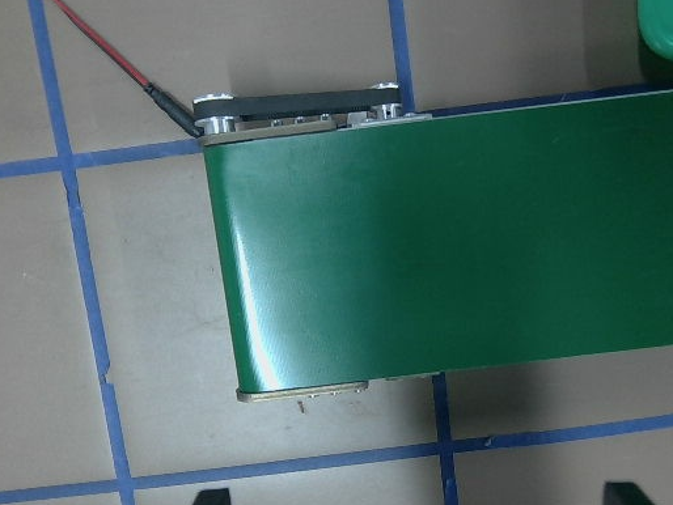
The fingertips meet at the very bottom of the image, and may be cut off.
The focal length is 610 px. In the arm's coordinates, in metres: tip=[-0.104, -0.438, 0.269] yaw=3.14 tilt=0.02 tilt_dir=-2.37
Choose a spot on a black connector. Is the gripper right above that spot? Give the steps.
Black connector: pixel (165, 101)
Going straight down, the gripper lands at: (384, 342)
Error right in the picture ≈ -0.142 m
Error up in the picture ≈ 0.156 m
Picture right, in the arm's axes = (cos(yaw), sin(yaw)) = (cos(3.14), sin(3.14)) = (-1.000, 0.002)
Picture up, in the arm's axes = (-sin(yaw), cos(yaw)) = (-0.002, -1.000)
Move = error right × picture right + error up × picture up = -0.142 × (-1.000, 0.002) + 0.156 × (-0.002, -1.000) = (0.142, -0.156) m
Goal = tip + move = (-0.104, -0.438) + (0.142, -0.156) = (0.038, -0.594) m
Distance to move = √(0.142² + (-0.156)²) = 0.211 m
Lined up (within 0.02 m)? 0.211 ≥ 0.02, so no
